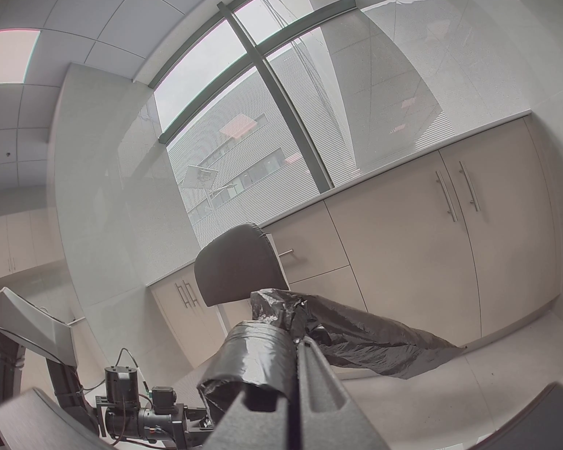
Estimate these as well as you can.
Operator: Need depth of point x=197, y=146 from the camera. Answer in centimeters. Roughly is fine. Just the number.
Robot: 139
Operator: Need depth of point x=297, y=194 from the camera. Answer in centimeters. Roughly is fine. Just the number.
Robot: 108
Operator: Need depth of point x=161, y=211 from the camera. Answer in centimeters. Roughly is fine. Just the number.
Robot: 137
